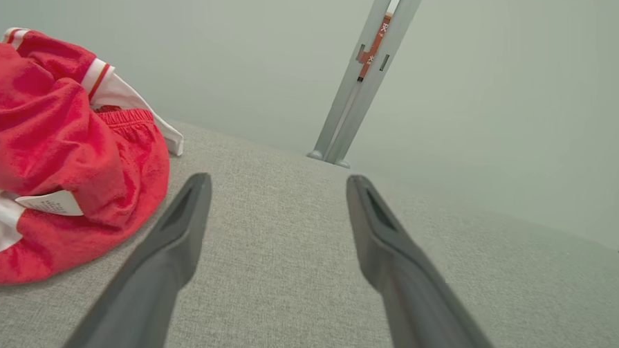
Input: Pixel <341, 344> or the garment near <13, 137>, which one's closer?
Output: garment near <13, 137>
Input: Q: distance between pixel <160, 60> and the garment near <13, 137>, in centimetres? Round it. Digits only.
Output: 56
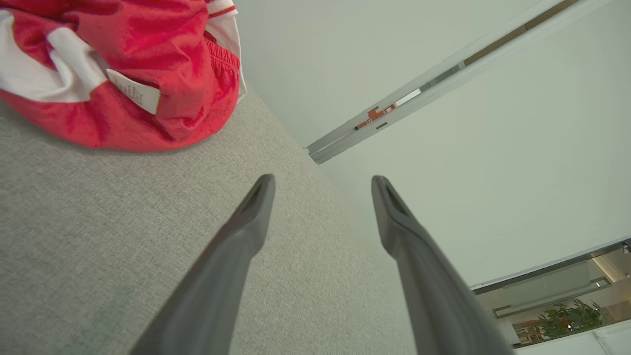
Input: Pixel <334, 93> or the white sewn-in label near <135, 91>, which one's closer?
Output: white sewn-in label near <135, 91>
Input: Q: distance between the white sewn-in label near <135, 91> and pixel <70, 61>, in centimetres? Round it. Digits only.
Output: 4
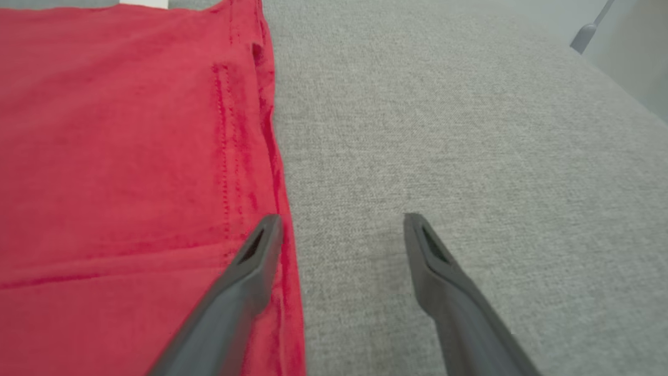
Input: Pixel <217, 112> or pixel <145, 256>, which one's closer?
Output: pixel <145, 256>
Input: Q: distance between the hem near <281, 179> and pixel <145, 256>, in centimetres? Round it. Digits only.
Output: 5
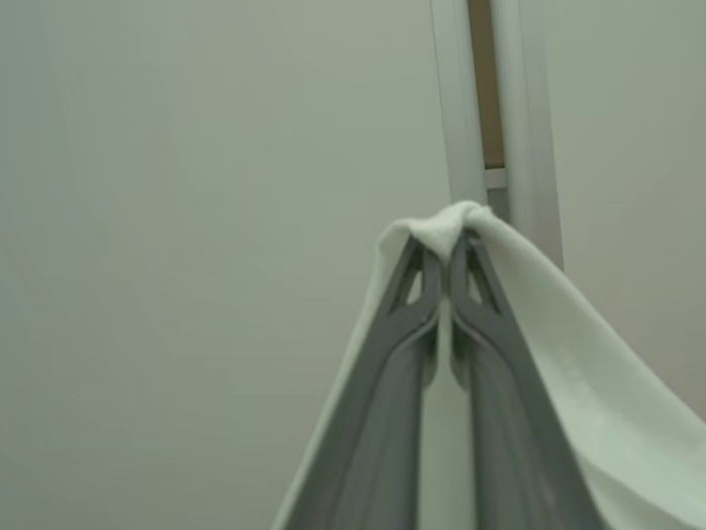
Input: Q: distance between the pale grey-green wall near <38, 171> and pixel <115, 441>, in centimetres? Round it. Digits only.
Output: 19
